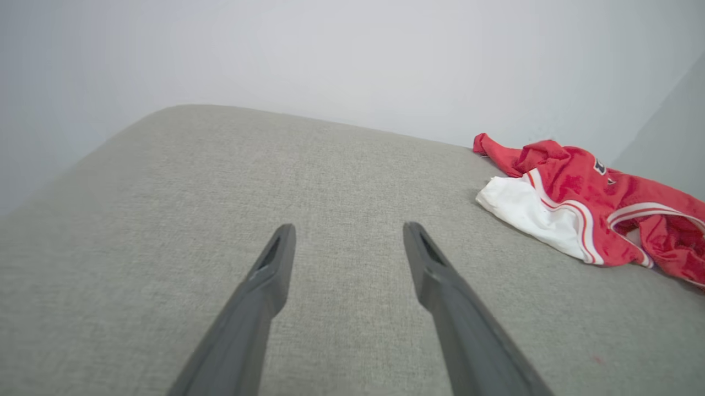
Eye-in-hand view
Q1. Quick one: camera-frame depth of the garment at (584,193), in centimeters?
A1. It's about 30.9 cm away.

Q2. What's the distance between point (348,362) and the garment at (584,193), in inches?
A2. approx 12.8 in

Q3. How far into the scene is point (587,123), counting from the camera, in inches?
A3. I'd estimate 23.9 in.

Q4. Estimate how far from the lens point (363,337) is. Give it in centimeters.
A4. That's 18.4 cm.

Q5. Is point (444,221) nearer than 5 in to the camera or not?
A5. no

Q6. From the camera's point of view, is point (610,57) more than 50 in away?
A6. no

